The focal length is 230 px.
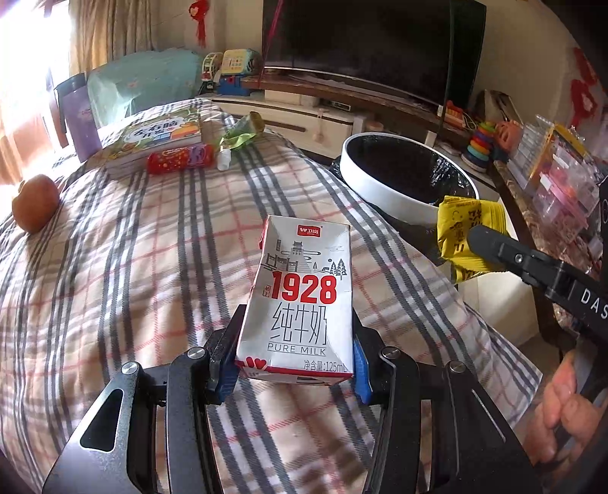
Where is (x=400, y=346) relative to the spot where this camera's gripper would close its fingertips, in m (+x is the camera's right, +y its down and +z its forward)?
(0.075, 0.032, 0.010)

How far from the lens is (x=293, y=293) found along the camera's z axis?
0.105 meters

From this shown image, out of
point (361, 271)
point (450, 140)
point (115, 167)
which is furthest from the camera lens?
point (450, 140)

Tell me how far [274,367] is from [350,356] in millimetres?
30

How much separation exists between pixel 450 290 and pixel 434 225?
0.074 metres

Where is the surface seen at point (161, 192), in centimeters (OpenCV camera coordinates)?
(-15.3, -6.8, 23.8)

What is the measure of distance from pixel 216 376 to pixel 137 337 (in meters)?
0.105

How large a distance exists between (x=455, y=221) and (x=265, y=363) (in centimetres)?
13.4

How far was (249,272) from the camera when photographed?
175mm

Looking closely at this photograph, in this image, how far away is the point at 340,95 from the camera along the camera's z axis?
0.933 m

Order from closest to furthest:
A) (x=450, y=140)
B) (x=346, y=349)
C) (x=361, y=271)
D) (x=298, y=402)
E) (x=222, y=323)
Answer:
(x=346, y=349) → (x=298, y=402) → (x=222, y=323) → (x=361, y=271) → (x=450, y=140)

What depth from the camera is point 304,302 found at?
0.102 metres

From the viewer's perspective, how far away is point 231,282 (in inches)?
6.67

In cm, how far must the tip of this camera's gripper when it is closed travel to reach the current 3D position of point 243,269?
6.3

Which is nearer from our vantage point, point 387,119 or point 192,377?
point 192,377

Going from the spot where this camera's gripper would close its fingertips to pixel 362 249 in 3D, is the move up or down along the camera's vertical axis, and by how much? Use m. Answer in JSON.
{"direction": "up", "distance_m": 0.035}

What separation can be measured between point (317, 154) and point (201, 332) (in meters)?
1.233

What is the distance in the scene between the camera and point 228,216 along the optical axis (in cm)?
21.0

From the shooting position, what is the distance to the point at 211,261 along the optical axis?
0.181 m

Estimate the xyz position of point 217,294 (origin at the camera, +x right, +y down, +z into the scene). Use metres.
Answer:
(-0.054, 0.033, 0.162)

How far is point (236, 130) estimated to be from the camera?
0.305 metres

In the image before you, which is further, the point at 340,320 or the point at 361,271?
the point at 361,271

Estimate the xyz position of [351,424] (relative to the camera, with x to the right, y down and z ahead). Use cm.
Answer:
(3.5, 10.5, 10.8)

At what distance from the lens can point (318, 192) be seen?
9.66 inches

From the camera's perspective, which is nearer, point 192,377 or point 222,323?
point 192,377

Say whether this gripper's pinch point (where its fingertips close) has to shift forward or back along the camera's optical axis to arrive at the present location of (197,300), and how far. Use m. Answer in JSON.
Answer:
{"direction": "forward", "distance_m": 0.026}

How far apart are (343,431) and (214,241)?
17.3cm
